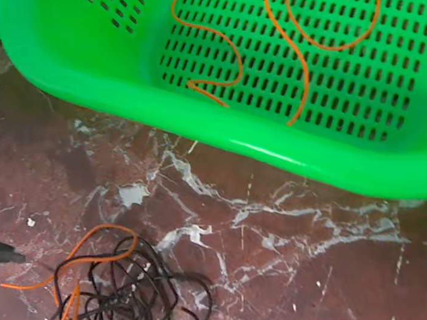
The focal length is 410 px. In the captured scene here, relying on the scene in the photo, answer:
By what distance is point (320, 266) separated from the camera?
0.231 metres

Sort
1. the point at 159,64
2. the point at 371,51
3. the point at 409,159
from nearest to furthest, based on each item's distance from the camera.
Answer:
the point at 409,159 → the point at 371,51 → the point at 159,64

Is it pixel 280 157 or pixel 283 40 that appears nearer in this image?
pixel 280 157

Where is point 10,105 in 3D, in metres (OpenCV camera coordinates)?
(-0.156, -0.039, 0.329)

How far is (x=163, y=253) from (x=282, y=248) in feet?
0.247

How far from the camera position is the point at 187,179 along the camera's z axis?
0.269m

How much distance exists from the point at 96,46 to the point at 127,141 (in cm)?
6.2

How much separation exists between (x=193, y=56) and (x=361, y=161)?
0.554 ft

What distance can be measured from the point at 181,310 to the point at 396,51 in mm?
198

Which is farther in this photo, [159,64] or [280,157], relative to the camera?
[159,64]

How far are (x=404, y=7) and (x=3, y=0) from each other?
230mm

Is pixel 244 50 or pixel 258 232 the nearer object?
pixel 258 232

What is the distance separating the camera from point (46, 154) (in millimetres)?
307

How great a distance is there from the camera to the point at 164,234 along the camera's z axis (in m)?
0.264

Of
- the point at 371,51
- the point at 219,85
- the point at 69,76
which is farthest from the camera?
the point at 219,85

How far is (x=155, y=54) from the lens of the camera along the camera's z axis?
297 millimetres

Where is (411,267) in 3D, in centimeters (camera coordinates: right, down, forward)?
(11.0, 5.6, 21.7)

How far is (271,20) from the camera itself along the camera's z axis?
0.273 metres

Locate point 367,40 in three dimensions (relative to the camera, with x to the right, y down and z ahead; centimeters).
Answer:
(9.7, -7.0, 25.2)

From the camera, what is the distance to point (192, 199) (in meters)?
0.265

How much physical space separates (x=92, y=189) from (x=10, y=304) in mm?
90

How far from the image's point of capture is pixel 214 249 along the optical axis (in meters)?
0.252

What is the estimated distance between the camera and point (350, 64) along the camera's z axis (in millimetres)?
251
